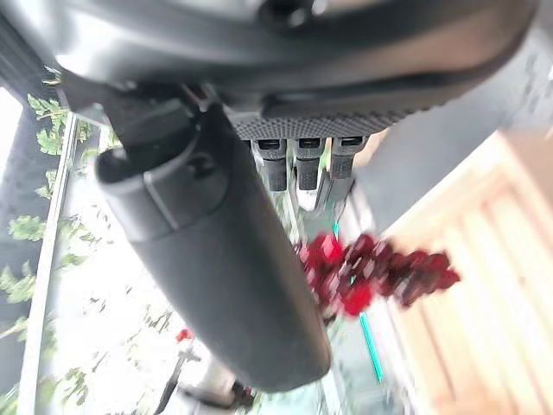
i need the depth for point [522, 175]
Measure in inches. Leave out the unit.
9.4
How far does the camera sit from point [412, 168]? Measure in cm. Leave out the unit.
60.4
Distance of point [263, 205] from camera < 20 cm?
yep
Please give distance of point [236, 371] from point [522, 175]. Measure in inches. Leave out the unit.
11.9
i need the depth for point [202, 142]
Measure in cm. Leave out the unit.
5.6
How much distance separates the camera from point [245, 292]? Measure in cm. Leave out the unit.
6.7
